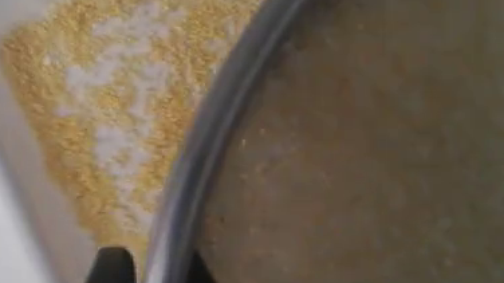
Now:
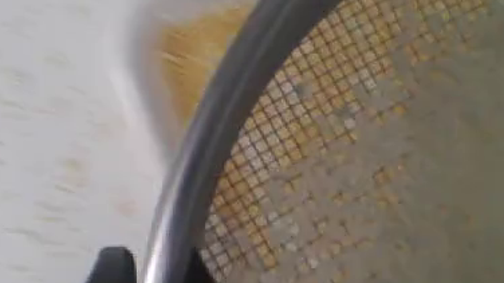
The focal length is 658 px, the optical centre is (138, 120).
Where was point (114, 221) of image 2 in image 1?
out of view
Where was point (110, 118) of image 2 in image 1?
out of view
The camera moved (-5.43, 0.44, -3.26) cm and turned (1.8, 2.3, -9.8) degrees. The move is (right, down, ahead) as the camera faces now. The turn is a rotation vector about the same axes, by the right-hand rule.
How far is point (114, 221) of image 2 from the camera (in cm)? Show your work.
Same point in image 1: out of view, so can't triangulate
Estimated depth ≈ 23.7 cm
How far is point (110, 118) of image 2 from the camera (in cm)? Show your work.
Same point in image 1: out of view, so can't triangulate
Estimated depth ≈ 23.9 cm
